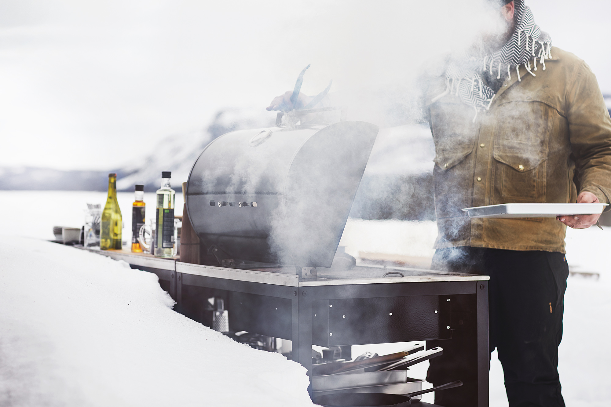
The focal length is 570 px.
> 0.1m of clearance, enough for the glass bottle seen at (x=165, y=219)?
Yes.
> Can u tell how long the green wine bottle seen at (x=111, y=219) is
I'd put the green wine bottle seen at (x=111, y=219) at 0.34m.
> real length of the glass bottle seen at (x=165, y=219)?
0.32m or so.
> From end to end, how long is the white serving tray seen at (x=534, y=209)?
0.36m, roughly.
> the green wine bottle seen at (x=111, y=219) how wide
It's about 0.09m across.
> Need depth of the white serving tray seen at (x=534, y=209) from the camera.
Around 1.41m.
> From the camera, how far is the glass bottle seen at (x=165, y=219)?
That's 2.09m.
